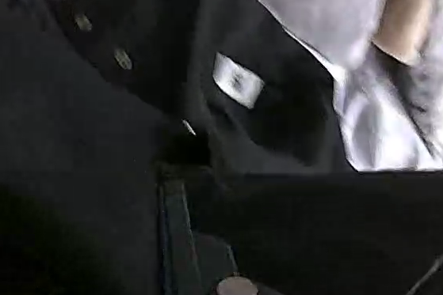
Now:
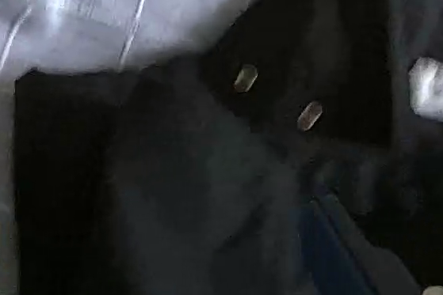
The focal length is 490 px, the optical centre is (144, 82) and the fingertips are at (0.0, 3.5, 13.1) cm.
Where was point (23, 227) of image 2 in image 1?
out of view
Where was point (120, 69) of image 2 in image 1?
out of view
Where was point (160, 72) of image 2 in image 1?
[26, 1]
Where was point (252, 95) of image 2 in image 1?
[88, 35]
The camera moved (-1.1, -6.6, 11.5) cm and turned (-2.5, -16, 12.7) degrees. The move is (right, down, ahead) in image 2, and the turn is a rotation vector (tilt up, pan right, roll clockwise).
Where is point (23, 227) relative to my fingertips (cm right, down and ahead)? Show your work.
Match in image 1: out of view, so can't triangulate
Depth ≈ 19.5 cm
Right of the camera ≈ -5.1 cm
Down from the camera ≈ 6.1 cm
Offset = (right, down, depth) - fingertips = (-5.1, 6.1, 19.5) - (0.0, 3.5, 13.1) = (-5.1, 2.6, 6.4) cm
Would the fingertips close on that exact spot? no
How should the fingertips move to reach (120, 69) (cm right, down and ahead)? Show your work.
Match in image 1: out of view, so can't triangulate
Depth ≈ 26.7 cm
Right of the camera = (x - centre x) * depth / focal length = (120 - 144) * 26.7 / 490 = -1.3 cm
Down from the camera = (y - centre y) * depth / focal length = (69 - 82) * 26.7 / 490 = -0.7 cm
Offset = (right, down, depth) - fingertips = (-1.3, -0.7, 26.7) - (0.0, 3.5, 13.1) = (-1.3, -4.2, 13.6) cm
Would the fingertips close on that exact spot? no
